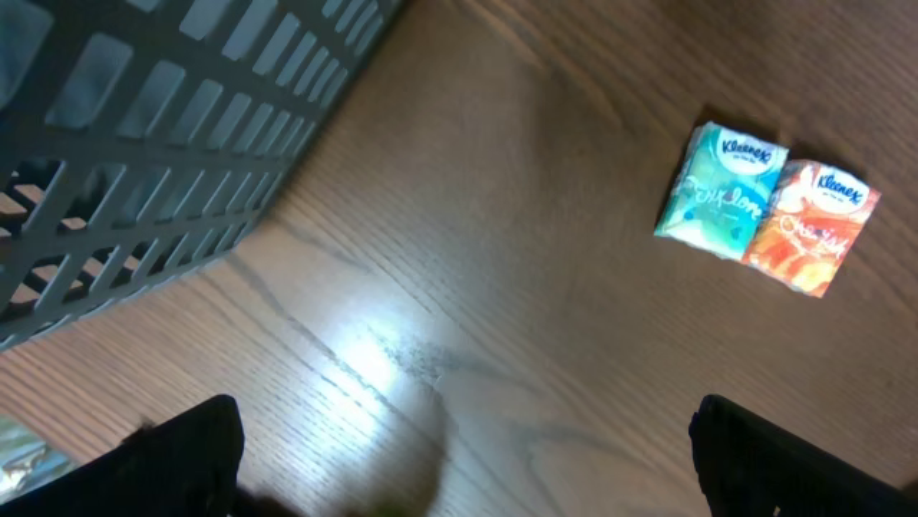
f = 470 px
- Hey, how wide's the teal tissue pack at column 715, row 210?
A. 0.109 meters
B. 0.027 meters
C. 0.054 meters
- C. 0.054 meters
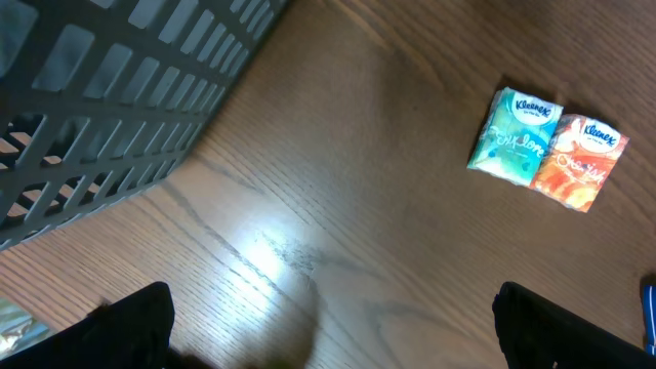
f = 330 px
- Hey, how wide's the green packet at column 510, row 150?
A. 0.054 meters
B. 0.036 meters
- A. 0.054 meters
